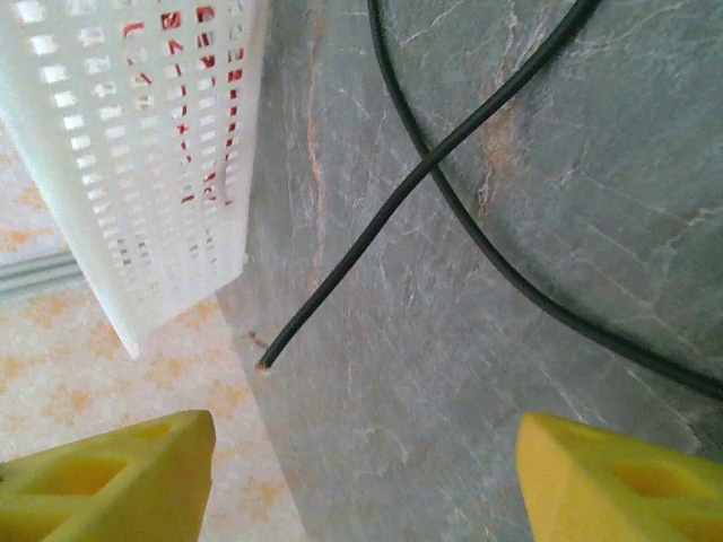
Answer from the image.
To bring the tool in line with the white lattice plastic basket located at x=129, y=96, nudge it left.
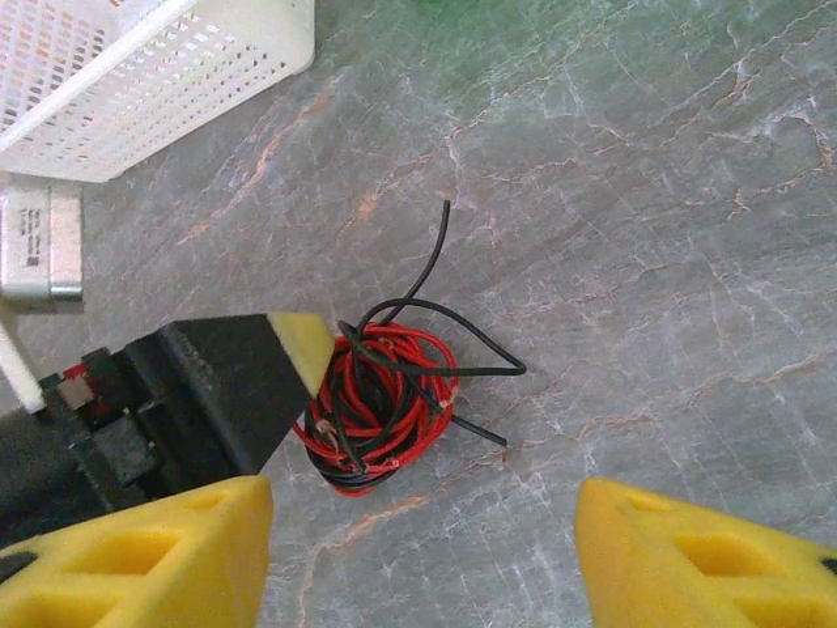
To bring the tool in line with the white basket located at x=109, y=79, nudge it left.
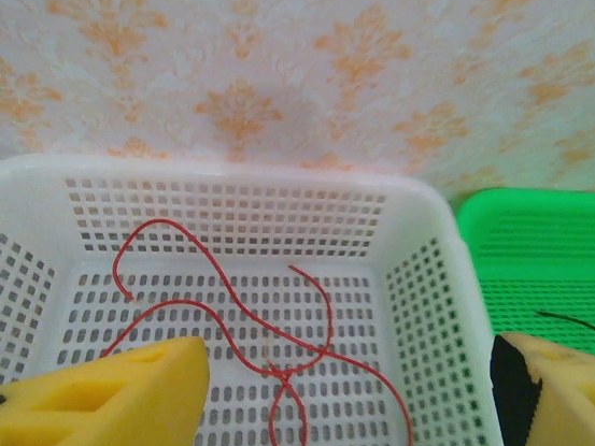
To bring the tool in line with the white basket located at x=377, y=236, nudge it right.
